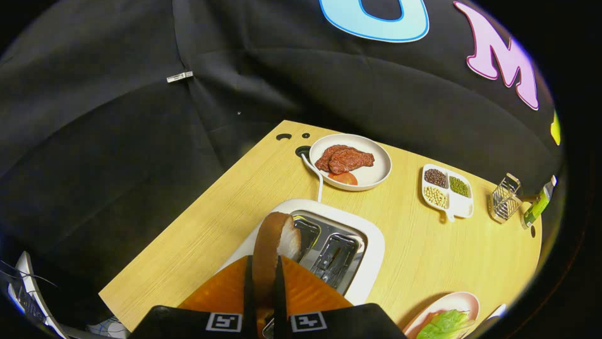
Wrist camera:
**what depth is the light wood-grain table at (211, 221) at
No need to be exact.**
353 millimeters.

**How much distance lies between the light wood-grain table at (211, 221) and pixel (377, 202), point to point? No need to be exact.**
333 millimeters.

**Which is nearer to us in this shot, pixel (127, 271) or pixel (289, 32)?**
Pixel (127, 271).

